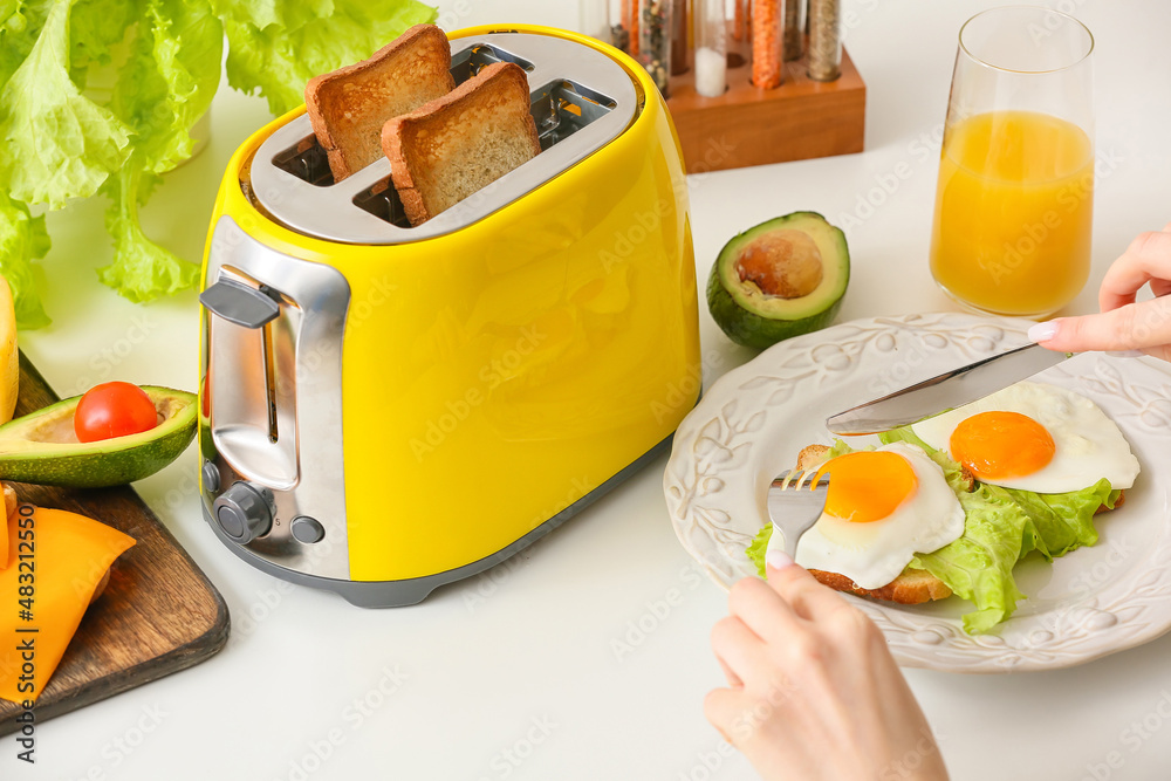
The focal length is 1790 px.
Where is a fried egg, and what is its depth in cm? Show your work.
Position in the image: (1035, 440)
Endpoints: (911, 426), (1134, 454)
Size in the image = sqrt((1134 - 911)**2 + (454 - 426)**2) = 225 px
True size ~ 9.7 cm
Depth = focal length * true size / size in the image = 1790 * 9.7 / 225 = 77.2 cm
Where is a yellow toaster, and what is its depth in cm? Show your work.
Position in the image: (447, 334)
Endpoints: (227, 545), (672, 128)
Size in the image = sqrt((672 - 227)**2 + (545 - 128)**2) = 610 px
True size ~ 25.0 cm
Depth = focal length * true size / size in the image = 1790 * 25.0 / 610 = 73.4 cm
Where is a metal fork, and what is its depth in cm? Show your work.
Position in the image: (796, 505)
Endpoints: (785, 552), (807, 470)
Size in the image = sqrt((807 - 785)**2 + (552 - 470)**2) = 85 px
True size ~ 3.5 cm
Depth = focal length * true size / size in the image = 1790 * 3.5 / 85 = 73.7 cm
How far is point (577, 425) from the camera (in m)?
0.77
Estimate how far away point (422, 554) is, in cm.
75.0
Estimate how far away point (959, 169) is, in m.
0.87
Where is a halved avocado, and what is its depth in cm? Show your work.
Position in the image: (779, 280)
Endpoints: (716, 322), (844, 235)
Size in the image = sqrt((844 - 716)**2 + (322 - 235)**2) = 155 px
True size ~ 7.6 cm
Depth = focal length * true size / size in the image = 1790 * 7.6 / 155 = 87.8 cm
